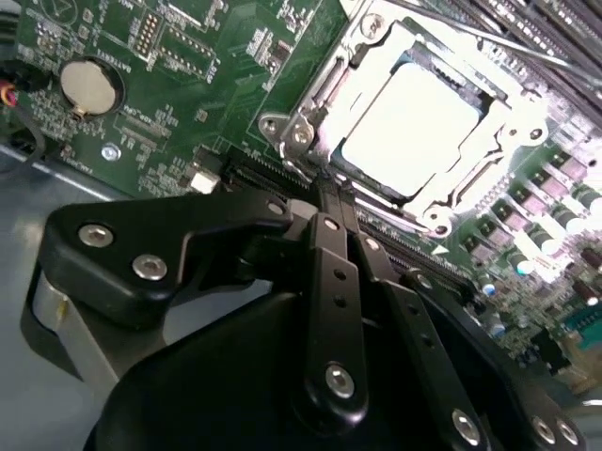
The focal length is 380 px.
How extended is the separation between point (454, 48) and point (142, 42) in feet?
0.375

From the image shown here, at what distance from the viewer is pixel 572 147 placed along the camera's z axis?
0.509 ft

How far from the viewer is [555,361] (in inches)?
7.87

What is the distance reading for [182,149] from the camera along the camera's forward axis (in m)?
0.159

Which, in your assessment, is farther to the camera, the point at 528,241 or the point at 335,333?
the point at 528,241

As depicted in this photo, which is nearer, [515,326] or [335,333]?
[335,333]

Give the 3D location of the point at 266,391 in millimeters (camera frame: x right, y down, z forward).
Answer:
(-6, 29, 65)

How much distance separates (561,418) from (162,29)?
0.165 meters

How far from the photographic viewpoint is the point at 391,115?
14.2cm

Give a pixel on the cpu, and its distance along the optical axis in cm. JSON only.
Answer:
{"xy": [413, 128], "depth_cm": 14.4}

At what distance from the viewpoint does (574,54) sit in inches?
5.30

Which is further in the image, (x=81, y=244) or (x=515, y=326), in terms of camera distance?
(x=515, y=326)

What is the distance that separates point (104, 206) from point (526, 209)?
16.6 cm

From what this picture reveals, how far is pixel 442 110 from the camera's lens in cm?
14.0

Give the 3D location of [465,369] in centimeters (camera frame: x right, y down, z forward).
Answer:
(4.2, 3.7, 9.5)

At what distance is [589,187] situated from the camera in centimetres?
16.5

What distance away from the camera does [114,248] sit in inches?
2.86

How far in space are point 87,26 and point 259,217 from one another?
0.101 m
